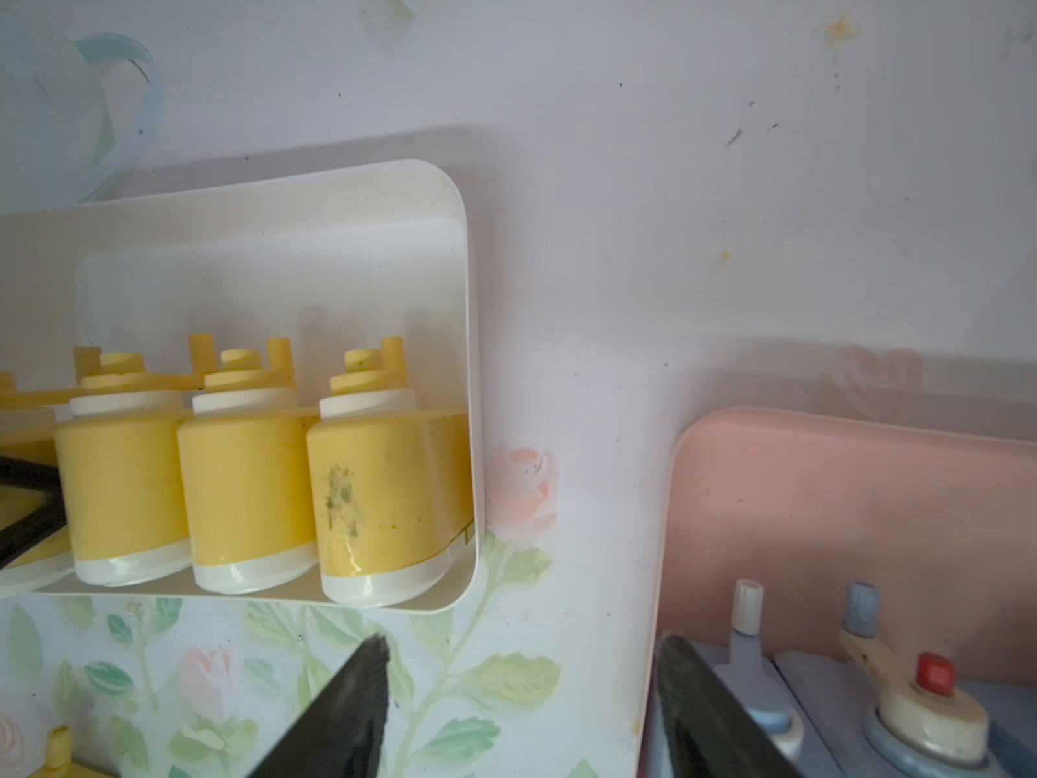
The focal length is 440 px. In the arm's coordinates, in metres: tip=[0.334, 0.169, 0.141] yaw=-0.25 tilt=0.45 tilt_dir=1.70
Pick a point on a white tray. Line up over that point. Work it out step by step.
White tray: at (333, 260)
Where the gripper would land: (570, 497)
Gap right in the picture ≈ -0.131 m
Gap up in the picture ≈ 0.116 m
Picture right, in the arm's axes = (cos(yaw), sin(yaw)) = (cos(-0.25), sin(-0.25)) = (0.969, -0.247)
Picture up, in the arm's axes = (-sin(yaw), cos(yaw)) = (0.247, 0.969)
Move = gap right · picture right + gap up · picture up = -0.131 · (0.969, -0.247) + 0.116 · (0.247, 0.969) = (-0.098, 0.145) m
Goal = tip + move = (0.334, 0.169) + (-0.098, 0.145) = (0.236, 0.314) m
Distance to move = √((-0.098)² + 0.145²) = 0.175 m
Lined up before the move (within 0.02 m)? 0.175 ≥ 0.02, so no
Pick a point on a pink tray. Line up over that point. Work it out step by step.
Pink tray: at (994, 533)
Where the gripper would land: (570, 497)
Gap right in the picture ≈ 0.187 m
Gap up in the picture ≈ -0.005 m
Picture right, in the arm's axes = (cos(yaw), sin(yaw)) = (cos(-0.25), sin(-0.25)) = (0.969, -0.247)
Picture up, in the arm's axes = (-sin(yaw), cos(yaw)) = (0.247, 0.969)
Move = gap right · picture right + gap up · picture up = 0.187 · (0.969, -0.247) + (-0.005) · (0.247, 0.969) = (0.180, -0.051) m
Goal = tip + move = (0.334, 0.169) + (0.180, -0.051) = (0.514, 0.118) m
Distance to move = √(0.180² + (-0.051)²) = 0.187 m
Lined up before the move (within 0.02 m)? 0.187 ≥ 0.02, so no
